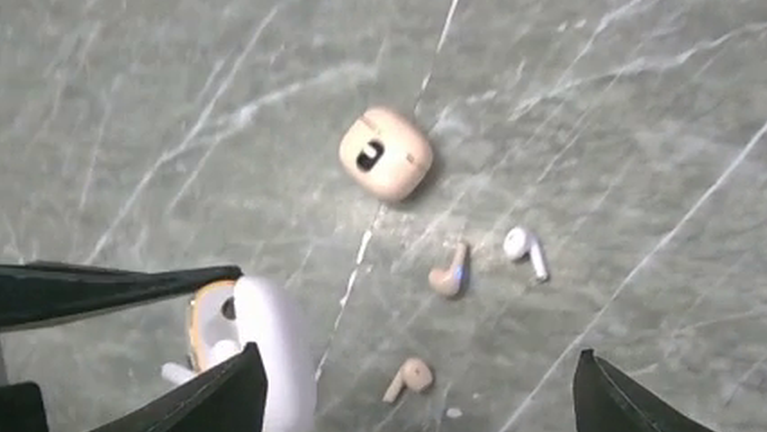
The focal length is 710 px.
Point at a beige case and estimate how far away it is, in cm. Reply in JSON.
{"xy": [386, 152], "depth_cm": 39.7}
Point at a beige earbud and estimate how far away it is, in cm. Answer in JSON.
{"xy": [447, 281], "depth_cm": 38.6}
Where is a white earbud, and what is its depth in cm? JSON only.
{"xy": [523, 245], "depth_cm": 38.0}
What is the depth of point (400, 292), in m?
0.406
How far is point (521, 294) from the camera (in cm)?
38.6
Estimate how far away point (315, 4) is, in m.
0.457
